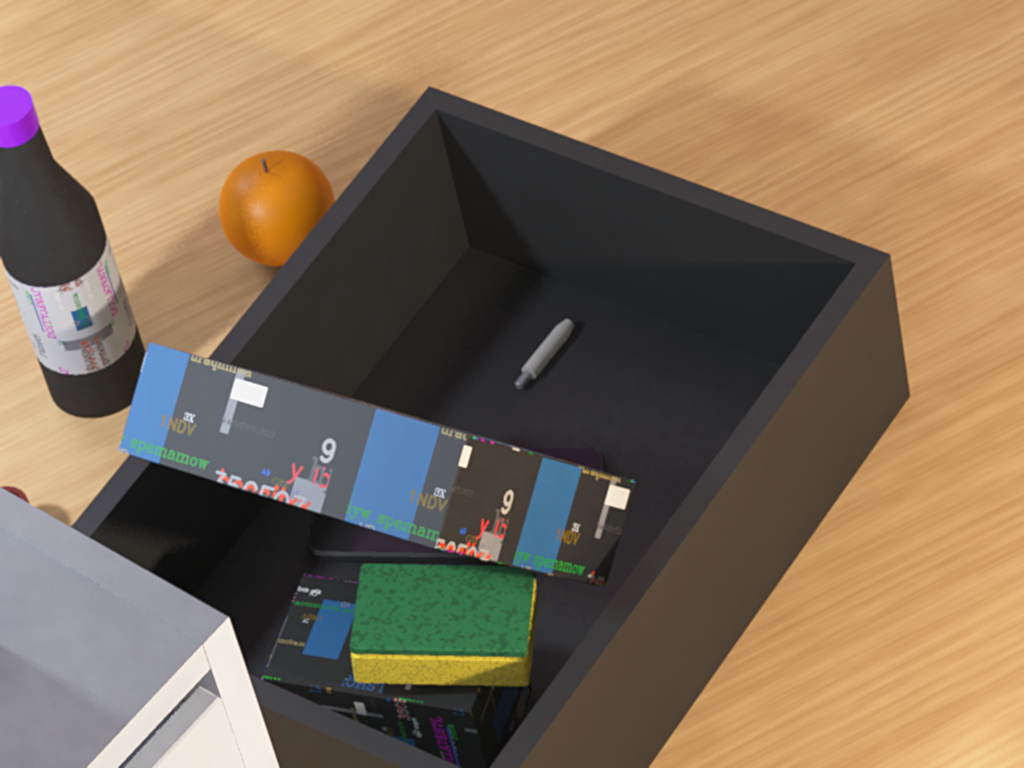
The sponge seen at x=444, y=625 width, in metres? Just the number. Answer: 0.06
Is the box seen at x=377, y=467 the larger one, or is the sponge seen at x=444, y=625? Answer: box
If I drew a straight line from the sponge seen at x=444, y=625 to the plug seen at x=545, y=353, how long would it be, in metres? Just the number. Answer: 0.29
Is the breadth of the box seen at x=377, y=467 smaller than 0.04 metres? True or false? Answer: false
